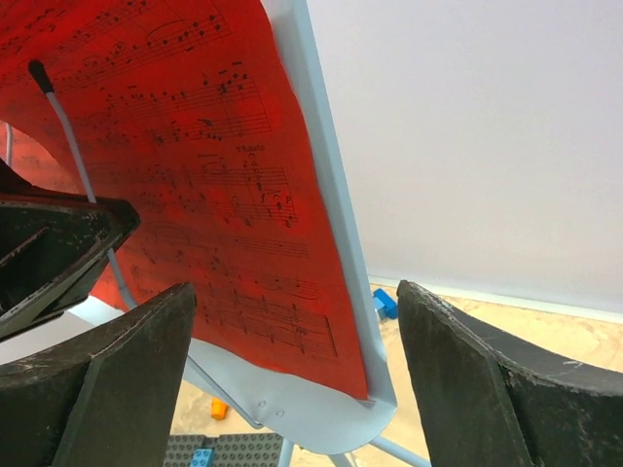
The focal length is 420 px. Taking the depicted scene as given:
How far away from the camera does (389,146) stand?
73.1cm

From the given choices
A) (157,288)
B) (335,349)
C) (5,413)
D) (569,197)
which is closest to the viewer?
(5,413)

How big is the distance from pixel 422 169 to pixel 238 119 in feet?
2.01

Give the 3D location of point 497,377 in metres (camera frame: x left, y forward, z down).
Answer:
(-0.034, 0.077, 0.026)

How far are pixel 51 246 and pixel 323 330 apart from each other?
4.93 inches

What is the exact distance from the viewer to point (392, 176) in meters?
0.77

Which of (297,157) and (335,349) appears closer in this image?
(297,157)

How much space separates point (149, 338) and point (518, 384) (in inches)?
3.20

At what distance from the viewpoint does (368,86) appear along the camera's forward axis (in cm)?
67.9

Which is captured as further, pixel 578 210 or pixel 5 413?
pixel 578 210

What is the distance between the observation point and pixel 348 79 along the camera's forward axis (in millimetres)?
690

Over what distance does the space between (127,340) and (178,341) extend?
0.03 meters

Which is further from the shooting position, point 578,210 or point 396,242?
point 396,242

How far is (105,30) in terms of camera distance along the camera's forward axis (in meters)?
0.16

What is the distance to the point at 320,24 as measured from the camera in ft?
2.15

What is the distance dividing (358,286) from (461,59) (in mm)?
521

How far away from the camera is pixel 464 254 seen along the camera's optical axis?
794 mm

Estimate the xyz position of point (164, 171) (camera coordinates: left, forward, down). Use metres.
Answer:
(0.073, 0.207, -0.031)

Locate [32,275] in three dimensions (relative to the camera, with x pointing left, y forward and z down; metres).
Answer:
(0.126, 0.184, 0.019)

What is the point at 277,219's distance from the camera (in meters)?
0.17

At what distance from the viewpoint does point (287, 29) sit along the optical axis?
0.13 metres

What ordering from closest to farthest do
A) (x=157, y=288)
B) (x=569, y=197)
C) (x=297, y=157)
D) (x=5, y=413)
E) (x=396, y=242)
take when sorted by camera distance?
(x=5, y=413)
(x=297, y=157)
(x=157, y=288)
(x=569, y=197)
(x=396, y=242)

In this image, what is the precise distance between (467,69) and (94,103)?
0.52m
